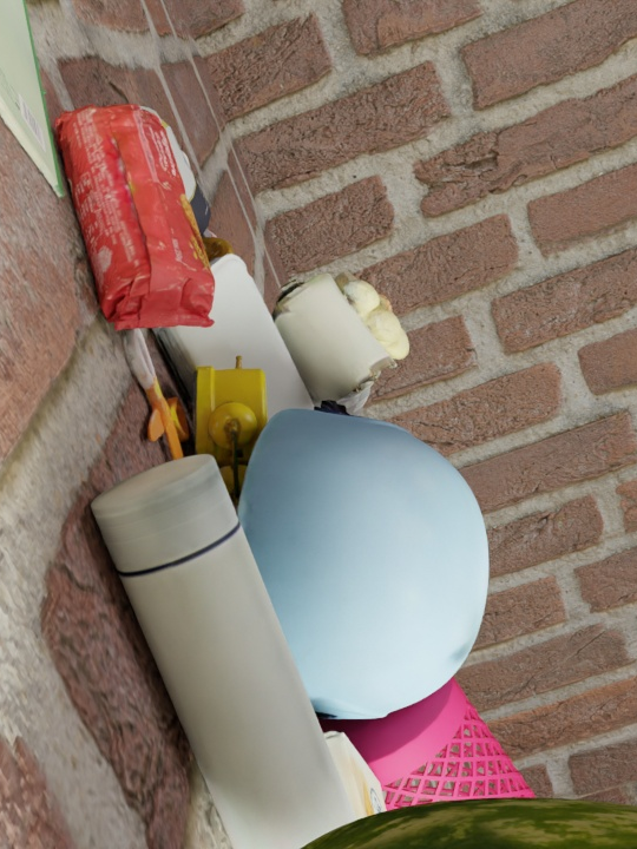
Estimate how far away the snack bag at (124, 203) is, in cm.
70.9
